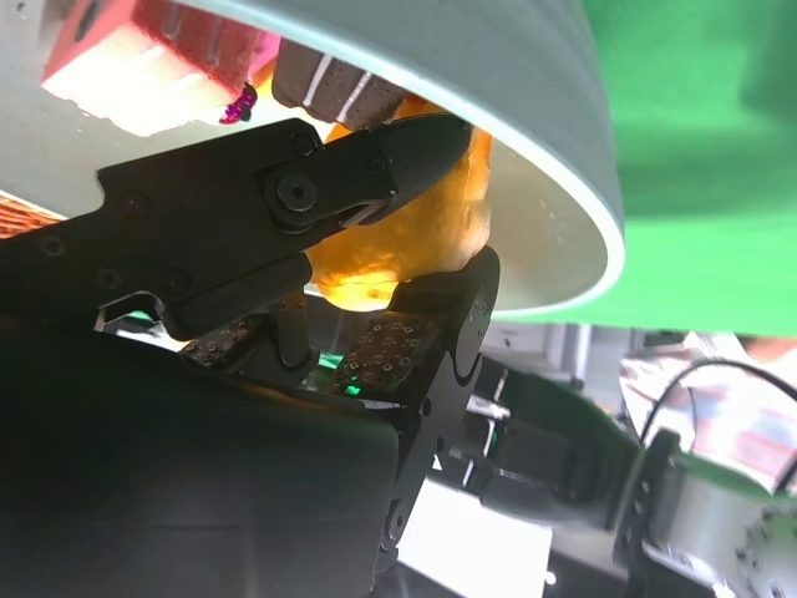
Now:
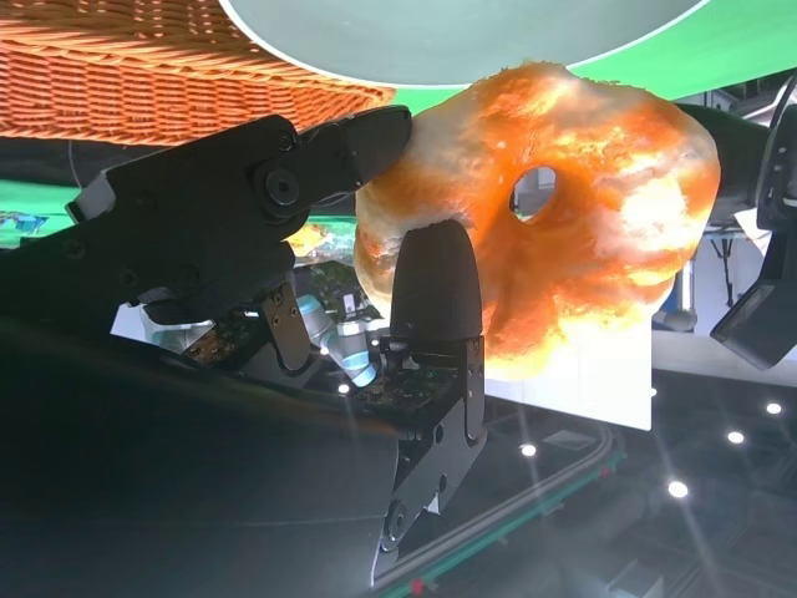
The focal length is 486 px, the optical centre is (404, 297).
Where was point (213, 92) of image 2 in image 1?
hidden
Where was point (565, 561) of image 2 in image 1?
out of view
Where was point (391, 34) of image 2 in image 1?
hidden
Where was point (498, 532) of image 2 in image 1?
out of view
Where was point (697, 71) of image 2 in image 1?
[610, 309]
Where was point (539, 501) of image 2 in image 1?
out of view
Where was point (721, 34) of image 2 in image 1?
[630, 287]
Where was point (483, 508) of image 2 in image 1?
out of view
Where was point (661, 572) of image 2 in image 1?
out of view
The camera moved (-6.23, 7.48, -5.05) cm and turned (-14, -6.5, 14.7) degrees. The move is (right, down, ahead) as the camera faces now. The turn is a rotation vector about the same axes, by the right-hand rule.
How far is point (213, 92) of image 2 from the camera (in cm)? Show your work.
Match in image 1: hidden, so can't triangulate
Depth ≈ 40.6 cm
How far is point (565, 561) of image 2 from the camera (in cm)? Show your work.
Match in image 1: out of view, so can't triangulate
Depth ≈ 315.5 cm
